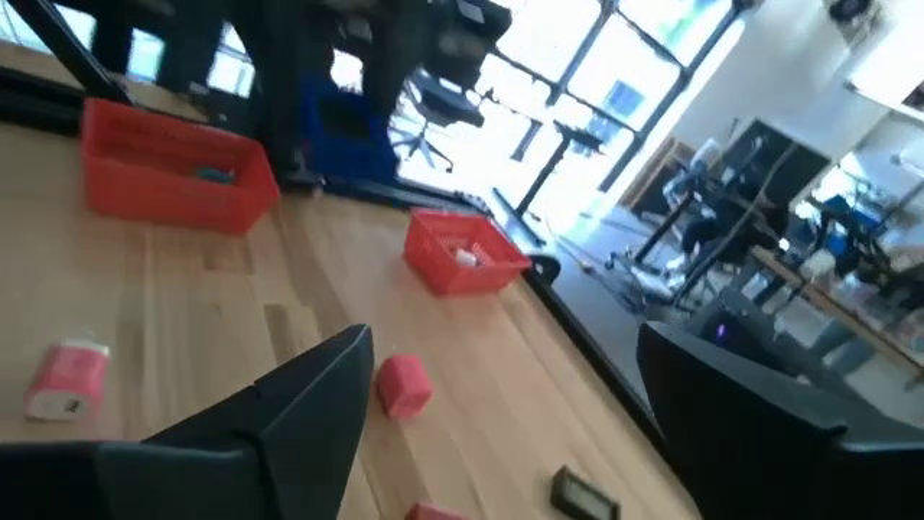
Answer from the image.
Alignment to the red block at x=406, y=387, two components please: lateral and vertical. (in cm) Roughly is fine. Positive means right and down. (-6, 17)
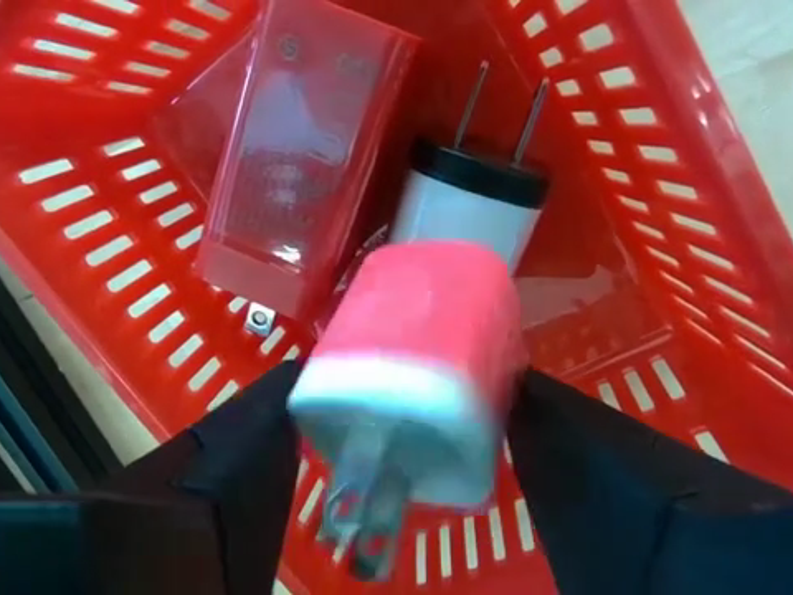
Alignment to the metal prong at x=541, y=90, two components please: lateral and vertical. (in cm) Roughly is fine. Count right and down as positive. (3, -6)
